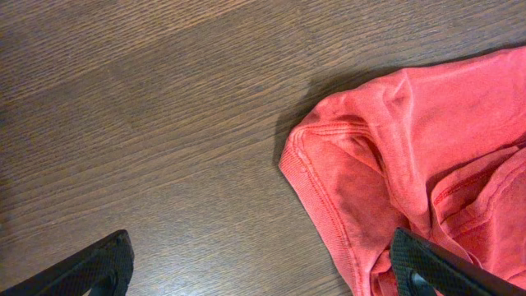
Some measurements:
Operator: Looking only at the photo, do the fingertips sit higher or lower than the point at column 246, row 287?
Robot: In the photo, the fingertips appear higher than the point at column 246, row 287.
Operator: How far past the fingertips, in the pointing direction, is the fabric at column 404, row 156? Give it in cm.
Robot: Looks like 9.7 cm.
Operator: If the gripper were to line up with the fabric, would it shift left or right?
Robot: Pretty sure it's right.
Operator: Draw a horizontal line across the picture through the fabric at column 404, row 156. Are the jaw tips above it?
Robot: No.
